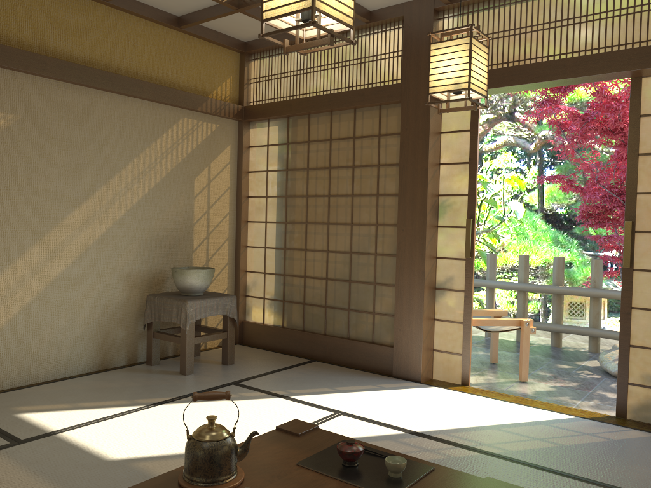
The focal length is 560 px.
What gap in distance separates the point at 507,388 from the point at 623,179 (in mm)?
3317

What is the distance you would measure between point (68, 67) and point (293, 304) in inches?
107

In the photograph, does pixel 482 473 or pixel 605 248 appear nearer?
pixel 482 473

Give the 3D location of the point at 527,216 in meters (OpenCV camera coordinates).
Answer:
(3.53, -0.48, 9.83)

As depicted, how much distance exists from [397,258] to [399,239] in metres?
0.15

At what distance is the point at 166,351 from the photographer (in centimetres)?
505

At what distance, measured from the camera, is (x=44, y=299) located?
164 inches

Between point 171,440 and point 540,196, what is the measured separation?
8296 mm

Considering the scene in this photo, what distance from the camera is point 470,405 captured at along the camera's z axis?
3853 mm

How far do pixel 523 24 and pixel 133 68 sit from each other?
307 centimetres

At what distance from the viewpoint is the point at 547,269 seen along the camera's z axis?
974 cm

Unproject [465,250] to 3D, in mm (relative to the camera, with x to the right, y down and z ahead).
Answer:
(1088, 52, 4394)

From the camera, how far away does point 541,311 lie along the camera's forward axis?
979 cm

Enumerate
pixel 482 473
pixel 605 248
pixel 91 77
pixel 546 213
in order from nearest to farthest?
pixel 482 473, pixel 91 77, pixel 605 248, pixel 546 213

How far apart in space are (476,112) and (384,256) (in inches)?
53.1

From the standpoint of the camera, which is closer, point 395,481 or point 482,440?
point 395,481

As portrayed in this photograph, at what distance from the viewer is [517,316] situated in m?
6.73

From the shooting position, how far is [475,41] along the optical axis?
8.72 ft

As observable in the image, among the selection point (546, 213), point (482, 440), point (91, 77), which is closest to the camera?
point (482, 440)

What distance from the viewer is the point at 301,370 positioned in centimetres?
466

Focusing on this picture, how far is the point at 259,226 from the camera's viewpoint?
558cm

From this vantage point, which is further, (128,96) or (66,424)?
(128,96)

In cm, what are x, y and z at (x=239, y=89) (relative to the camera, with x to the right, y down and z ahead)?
(-85, -153, 560)
